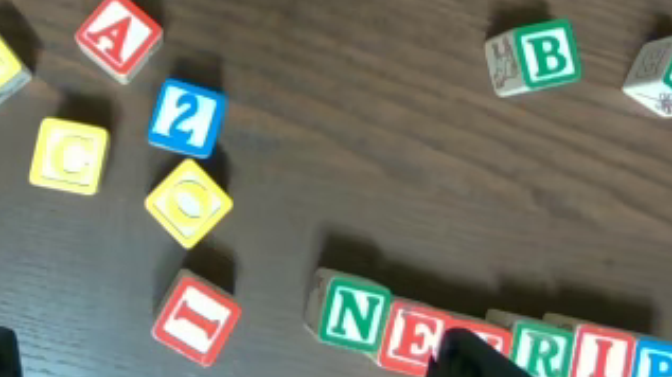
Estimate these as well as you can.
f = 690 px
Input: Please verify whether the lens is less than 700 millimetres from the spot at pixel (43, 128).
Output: Yes
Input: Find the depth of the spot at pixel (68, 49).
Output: About 315 millimetres
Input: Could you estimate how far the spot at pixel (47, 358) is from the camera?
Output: About 316 millimetres
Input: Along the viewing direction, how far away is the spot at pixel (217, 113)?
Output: About 304 millimetres
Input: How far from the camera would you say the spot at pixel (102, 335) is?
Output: About 323 millimetres
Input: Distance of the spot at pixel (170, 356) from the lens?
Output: About 332 millimetres
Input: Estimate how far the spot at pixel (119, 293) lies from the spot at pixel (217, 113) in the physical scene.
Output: About 100 millimetres
